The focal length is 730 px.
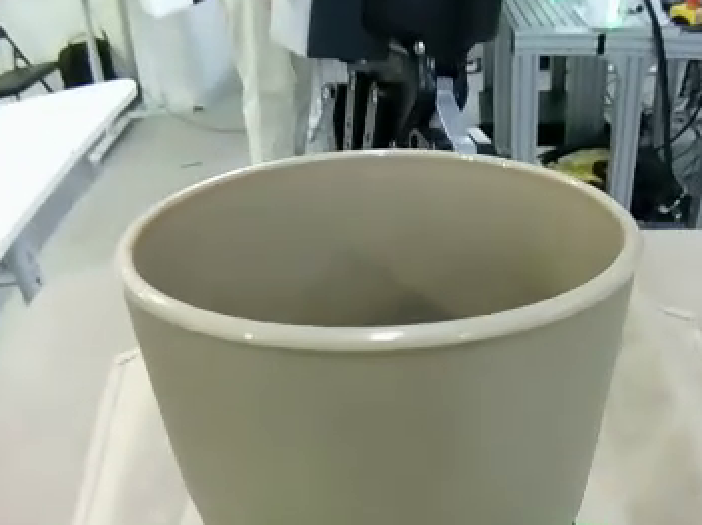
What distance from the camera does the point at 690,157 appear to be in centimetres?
198.4

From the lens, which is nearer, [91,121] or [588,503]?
[588,503]

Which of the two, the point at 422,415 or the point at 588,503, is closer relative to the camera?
the point at 422,415

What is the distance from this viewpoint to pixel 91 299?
53.8 centimetres

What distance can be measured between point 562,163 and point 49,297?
1.908 metres

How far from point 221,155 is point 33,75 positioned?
3.459 feet

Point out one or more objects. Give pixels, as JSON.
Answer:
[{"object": "cup", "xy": [382, 425]}]

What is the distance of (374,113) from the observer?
282mm

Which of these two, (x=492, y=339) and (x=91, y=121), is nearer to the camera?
(x=492, y=339)

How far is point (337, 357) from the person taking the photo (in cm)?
7.9

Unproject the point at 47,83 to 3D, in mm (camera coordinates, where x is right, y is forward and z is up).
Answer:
(-1633, 3615, 983)

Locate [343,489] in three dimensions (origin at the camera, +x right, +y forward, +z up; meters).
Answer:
(-0.001, 0.088, -0.028)

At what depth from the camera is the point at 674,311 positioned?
17.79 inches

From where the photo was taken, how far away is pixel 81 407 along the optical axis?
0.433 meters

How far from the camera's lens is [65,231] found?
268.1 cm

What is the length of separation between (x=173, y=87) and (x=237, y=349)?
145.34 inches

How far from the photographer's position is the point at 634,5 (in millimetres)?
1747

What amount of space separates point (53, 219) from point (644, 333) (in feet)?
8.957
